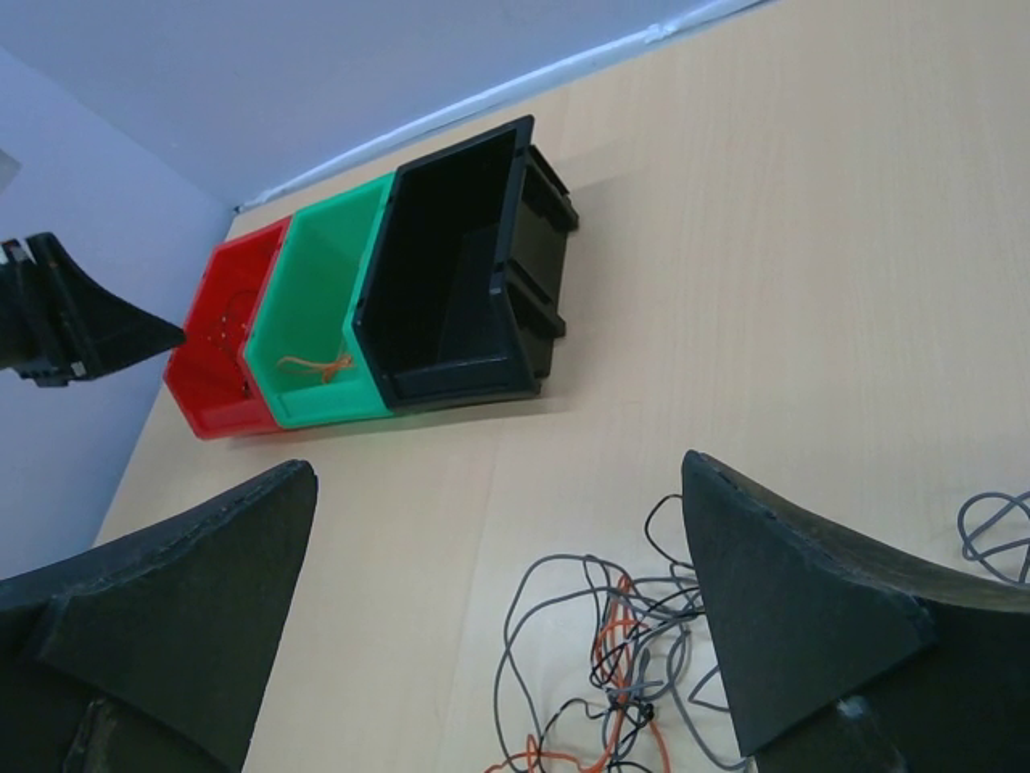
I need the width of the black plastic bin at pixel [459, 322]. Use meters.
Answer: 0.130 m.
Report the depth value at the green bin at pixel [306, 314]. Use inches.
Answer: 20.8 in.
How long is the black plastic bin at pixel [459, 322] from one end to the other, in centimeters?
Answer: 18.4 cm.
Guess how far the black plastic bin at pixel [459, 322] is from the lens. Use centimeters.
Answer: 47.9 cm.
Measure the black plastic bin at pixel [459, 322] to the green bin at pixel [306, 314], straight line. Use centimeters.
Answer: 14.1 cm.
